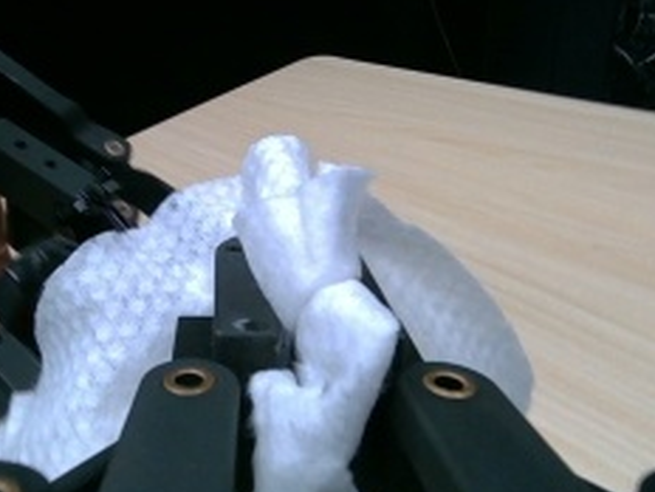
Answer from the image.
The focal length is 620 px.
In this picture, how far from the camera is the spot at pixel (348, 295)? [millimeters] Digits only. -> 79
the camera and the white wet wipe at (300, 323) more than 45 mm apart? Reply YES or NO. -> YES
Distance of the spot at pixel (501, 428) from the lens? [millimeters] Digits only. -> 65
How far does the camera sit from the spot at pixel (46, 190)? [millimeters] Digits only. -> 154
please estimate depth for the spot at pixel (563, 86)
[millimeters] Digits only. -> 1599
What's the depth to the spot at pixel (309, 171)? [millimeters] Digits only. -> 92
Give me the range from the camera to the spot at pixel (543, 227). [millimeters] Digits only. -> 386
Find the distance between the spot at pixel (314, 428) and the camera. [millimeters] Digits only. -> 72
